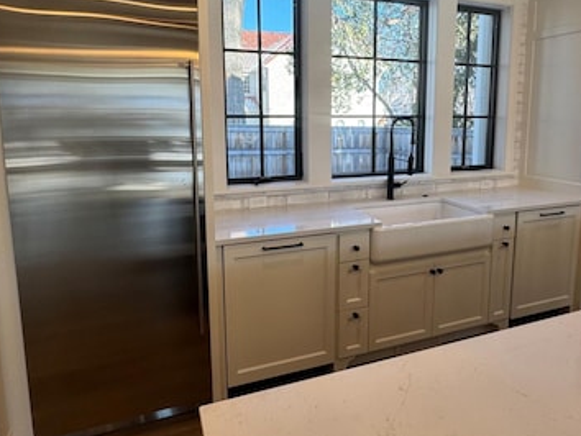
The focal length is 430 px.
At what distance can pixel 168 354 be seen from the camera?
2110 mm

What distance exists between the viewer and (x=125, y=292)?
1976 millimetres

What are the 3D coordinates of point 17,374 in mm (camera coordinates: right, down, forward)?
(-1070, 605, 1922)

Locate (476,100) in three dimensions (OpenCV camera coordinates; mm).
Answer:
(1513, -954, 3293)

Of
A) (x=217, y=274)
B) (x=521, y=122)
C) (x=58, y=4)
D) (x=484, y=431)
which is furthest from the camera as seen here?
(x=521, y=122)

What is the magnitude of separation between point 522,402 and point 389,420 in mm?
264

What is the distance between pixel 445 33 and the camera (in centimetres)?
290

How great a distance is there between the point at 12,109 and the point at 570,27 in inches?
130

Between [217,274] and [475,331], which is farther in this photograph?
[475,331]

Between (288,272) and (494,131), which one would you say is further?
(494,131)

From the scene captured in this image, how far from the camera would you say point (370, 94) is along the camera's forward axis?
117 inches

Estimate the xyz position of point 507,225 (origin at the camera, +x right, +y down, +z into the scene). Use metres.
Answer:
(1.40, 0.04, 2.67)

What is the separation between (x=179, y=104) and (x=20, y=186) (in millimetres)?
665

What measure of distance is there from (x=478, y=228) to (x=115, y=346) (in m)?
2.00

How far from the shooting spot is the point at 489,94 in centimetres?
327

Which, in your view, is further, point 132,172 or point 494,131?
point 494,131

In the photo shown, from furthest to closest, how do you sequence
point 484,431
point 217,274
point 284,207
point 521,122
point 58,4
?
point 521,122
point 284,207
point 217,274
point 58,4
point 484,431

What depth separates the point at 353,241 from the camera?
2.31m

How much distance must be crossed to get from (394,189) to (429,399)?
2255mm

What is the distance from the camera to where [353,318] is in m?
2.42

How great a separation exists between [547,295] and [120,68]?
2.96 metres

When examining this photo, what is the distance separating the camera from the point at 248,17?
2.57 metres

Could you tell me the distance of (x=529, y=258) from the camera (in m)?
2.80
